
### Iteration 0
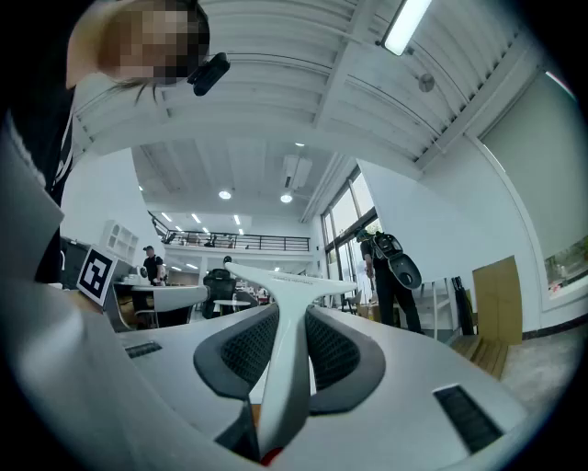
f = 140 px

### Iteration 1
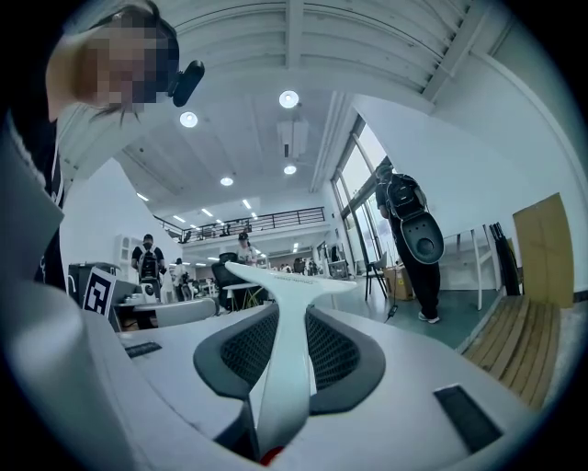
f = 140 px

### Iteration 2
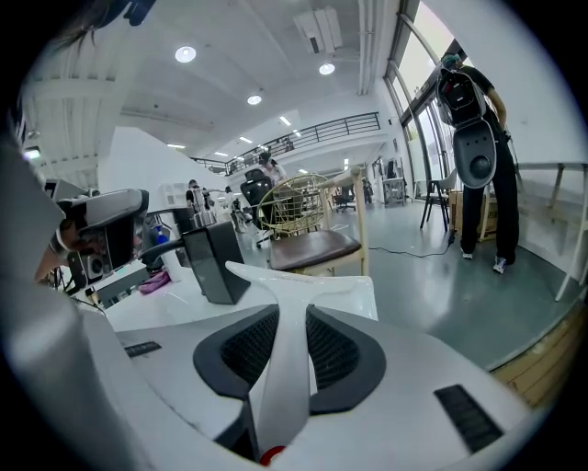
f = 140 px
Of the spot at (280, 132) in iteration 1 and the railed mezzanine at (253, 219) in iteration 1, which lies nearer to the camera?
The spot at (280, 132) in iteration 1 is nearer the lens.
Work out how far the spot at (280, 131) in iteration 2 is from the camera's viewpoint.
Approximately 5.41 metres.
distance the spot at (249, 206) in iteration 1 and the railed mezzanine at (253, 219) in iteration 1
Close to 0.75 metres.
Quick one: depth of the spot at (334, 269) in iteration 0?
5.31 metres.
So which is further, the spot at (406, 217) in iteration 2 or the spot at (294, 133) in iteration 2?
I think the spot at (294, 133) in iteration 2.
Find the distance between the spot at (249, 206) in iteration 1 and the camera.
Roughly 6.95 metres from the viewpoint.
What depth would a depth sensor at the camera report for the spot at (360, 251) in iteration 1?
4.65 metres.
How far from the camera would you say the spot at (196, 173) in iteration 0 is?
Somewhere near 5.08 metres.
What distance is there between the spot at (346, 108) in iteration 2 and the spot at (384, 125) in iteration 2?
roughly 1.70 metres
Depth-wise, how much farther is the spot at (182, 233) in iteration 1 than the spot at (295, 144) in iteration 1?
About 1.69 metres further away.
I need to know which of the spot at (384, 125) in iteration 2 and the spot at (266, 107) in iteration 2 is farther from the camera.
That would be the spot at (266, 107) in iteration 2.
